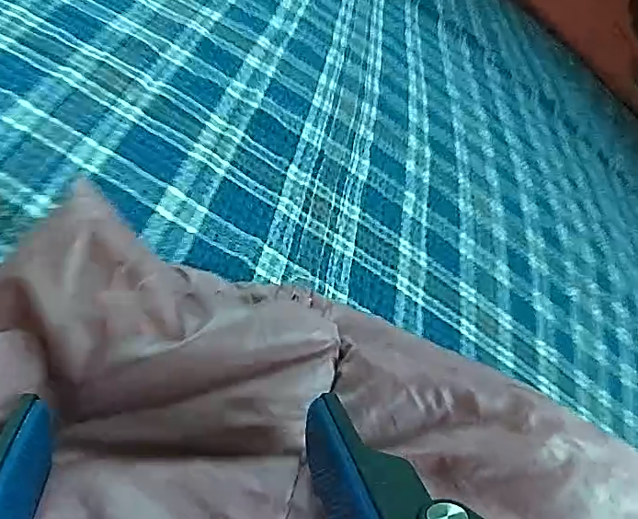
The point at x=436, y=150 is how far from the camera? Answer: 40.5 cm.
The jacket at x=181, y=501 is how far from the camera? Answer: 11.5 cm.
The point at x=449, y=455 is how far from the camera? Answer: 15.4 cm.
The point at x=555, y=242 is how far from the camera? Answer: 45.1 cm.
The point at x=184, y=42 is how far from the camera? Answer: 30.3 cm.
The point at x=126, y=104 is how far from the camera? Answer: 24.6 cm.
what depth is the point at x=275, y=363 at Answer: 14.1 cm.
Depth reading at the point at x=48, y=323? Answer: 12.6 cm.
